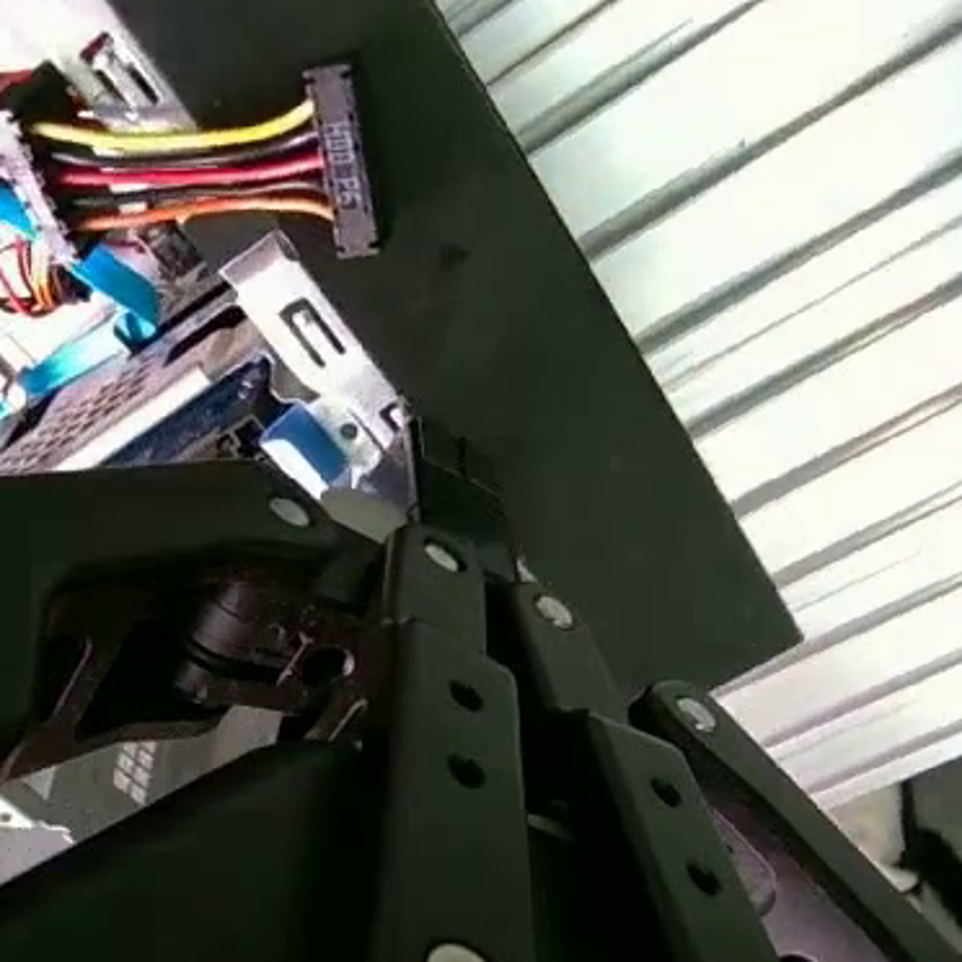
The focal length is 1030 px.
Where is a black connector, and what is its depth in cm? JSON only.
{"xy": [329, 84], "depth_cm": 12.9}
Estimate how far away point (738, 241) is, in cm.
33.8
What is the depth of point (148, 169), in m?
0.148
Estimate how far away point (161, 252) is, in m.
0.287
